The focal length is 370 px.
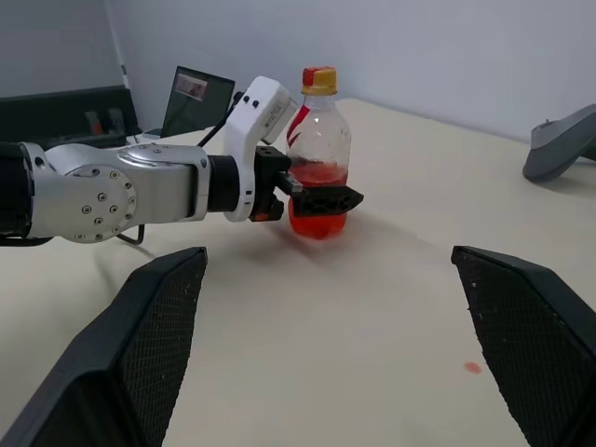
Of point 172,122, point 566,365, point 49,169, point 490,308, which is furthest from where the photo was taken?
point 172,122

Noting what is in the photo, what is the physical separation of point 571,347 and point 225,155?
29.5 centimetres

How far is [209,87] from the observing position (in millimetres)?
916

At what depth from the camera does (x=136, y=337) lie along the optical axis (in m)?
0.061

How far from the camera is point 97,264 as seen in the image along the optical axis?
1.126ft

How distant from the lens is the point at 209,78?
36.17 inches

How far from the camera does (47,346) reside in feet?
0.859

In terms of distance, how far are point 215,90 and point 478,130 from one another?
59.5cm

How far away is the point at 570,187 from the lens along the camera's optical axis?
461mm

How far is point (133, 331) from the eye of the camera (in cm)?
6.1

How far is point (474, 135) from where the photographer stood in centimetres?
63.1

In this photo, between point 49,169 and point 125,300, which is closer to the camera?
point 125,300

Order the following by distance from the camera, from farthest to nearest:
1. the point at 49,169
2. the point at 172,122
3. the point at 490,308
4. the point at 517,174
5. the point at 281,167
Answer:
the point at 172,122 > the point at 517,174 > the point at 281,167 > the point at 49,169 > the point at 490,308

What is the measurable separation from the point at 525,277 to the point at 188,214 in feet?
0.887

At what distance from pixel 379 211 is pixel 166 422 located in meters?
0.371

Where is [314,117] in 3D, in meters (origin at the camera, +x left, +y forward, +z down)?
(-0.018, 0.330, -0.095)

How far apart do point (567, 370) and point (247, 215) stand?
28.4cm

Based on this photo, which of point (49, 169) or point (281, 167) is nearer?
point (49, 169)

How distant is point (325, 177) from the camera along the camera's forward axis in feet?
1.117

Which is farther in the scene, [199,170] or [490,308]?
[199,170]

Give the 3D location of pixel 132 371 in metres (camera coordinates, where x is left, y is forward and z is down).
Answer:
(0.026, 0.060, 0.024)

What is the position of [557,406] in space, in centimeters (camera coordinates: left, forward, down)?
(-4.6, 6.3, 3.2)

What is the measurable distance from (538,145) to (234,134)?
382mm
